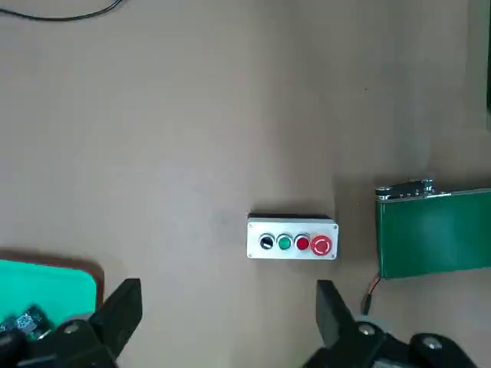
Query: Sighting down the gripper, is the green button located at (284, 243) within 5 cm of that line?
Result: no
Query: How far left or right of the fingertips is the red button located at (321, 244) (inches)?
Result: right by 5.4 in
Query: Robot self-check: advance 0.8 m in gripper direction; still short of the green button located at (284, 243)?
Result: no
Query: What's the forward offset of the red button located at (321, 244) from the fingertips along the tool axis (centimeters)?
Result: 37.6 cm
